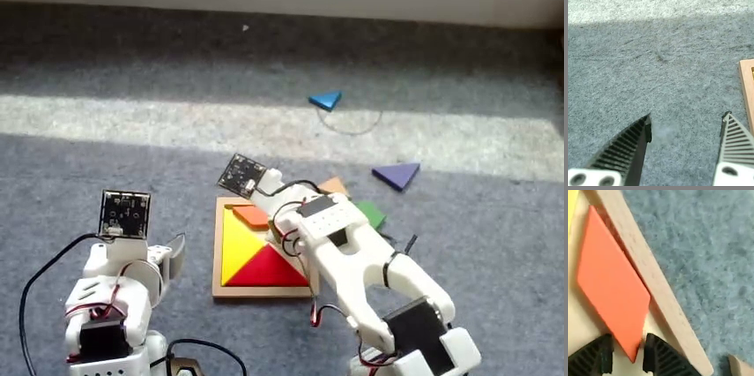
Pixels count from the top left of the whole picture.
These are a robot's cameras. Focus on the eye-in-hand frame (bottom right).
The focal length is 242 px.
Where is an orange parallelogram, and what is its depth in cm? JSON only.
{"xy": [609, 281], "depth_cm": 11.1}
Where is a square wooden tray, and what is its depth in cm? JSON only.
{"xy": [636, 253], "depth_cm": 11.3}
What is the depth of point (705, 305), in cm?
13.1
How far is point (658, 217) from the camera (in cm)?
12.0
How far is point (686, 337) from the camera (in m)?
0.124
